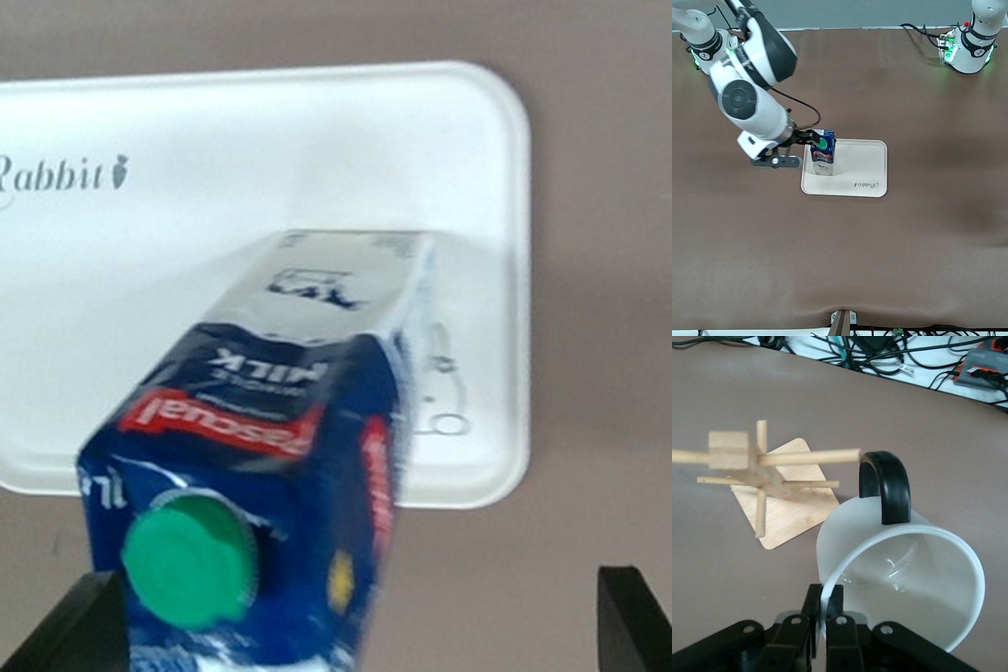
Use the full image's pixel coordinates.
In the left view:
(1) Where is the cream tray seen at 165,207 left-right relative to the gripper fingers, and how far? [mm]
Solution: Left by 106mm.
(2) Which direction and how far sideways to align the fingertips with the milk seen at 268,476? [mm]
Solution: Left by 24mm.
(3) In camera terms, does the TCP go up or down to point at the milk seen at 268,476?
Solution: Up.
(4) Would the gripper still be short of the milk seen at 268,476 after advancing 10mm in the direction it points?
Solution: Yes.
